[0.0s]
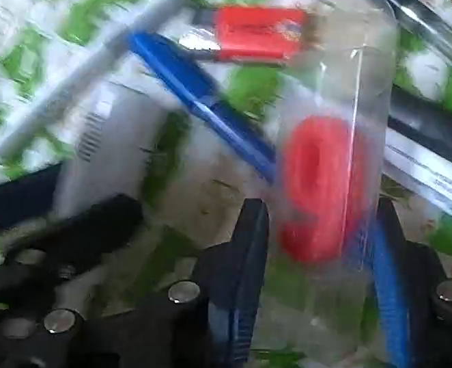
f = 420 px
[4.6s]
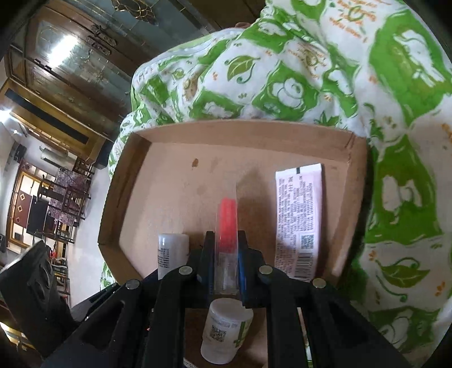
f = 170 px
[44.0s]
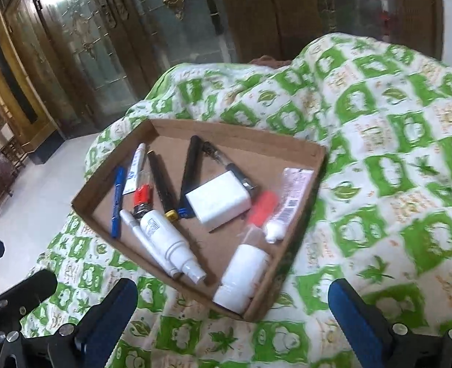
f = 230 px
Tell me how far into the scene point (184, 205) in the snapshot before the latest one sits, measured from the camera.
Point (184, 205) in the snapshot before the latest one sits about 18.8 cm away.
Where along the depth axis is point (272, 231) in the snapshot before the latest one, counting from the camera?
Close to 12.9 cm.
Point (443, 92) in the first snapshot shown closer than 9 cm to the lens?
no
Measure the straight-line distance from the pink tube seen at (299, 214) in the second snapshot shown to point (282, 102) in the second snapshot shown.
Approximately 8.1 cm.
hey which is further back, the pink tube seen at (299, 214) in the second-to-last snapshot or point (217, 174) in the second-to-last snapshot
Point (217, 174) in the second-to-last snapshot is further.
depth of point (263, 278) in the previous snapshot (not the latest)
Approximately 7.1 cm.
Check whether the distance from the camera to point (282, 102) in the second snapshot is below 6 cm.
no
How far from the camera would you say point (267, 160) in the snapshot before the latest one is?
14.9 cm from the camera.
